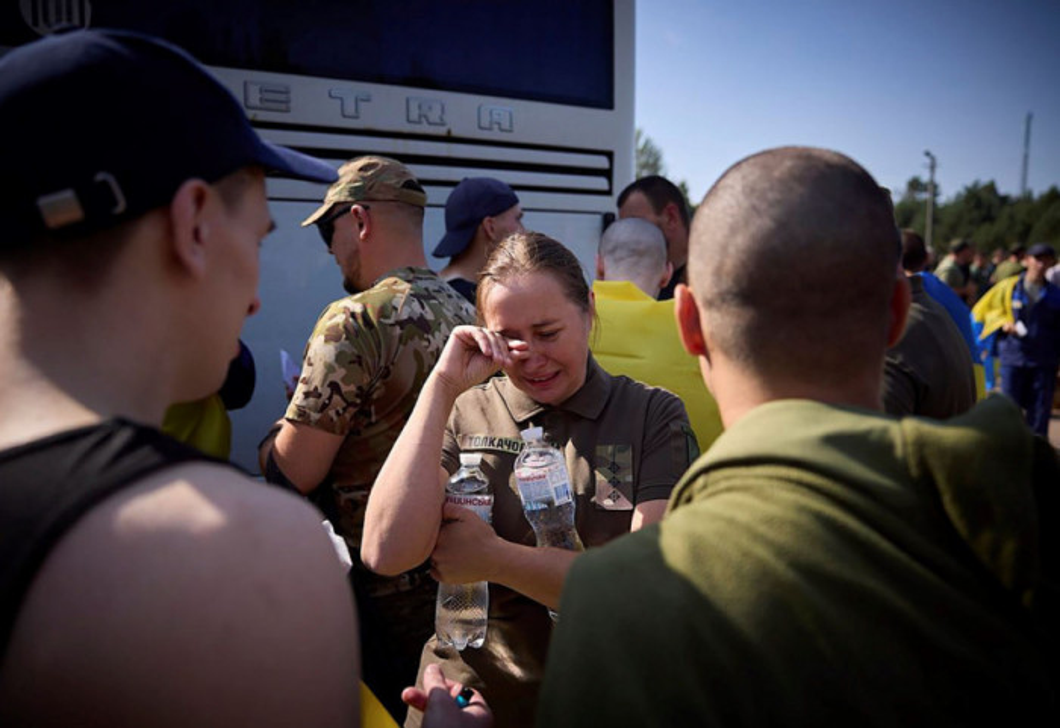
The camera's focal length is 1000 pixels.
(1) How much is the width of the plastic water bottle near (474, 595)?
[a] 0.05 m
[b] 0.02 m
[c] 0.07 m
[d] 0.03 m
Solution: c
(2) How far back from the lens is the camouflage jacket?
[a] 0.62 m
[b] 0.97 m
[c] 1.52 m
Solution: c
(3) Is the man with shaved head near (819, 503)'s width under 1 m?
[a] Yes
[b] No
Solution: a
